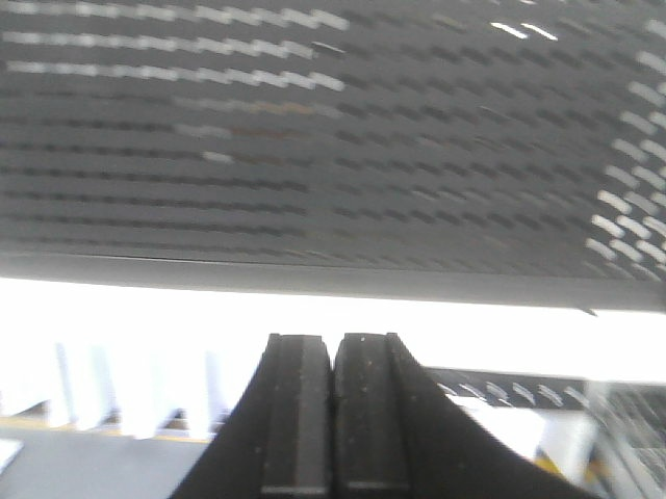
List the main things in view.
Black gripper fingers, dark ridged surface, white strip, pale upright shapes

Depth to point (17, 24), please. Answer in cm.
28.5

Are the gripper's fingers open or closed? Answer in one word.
Closed

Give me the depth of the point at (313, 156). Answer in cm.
30.9

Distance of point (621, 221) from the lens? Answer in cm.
32.1

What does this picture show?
A blurry close view of a dark grey, ridged surface with a bright white strip beneath it, and the black tips of a gripper at the bottom.

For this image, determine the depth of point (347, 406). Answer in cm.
8.4

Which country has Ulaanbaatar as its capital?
Ulaanbaatar is the capital of Mongolia.

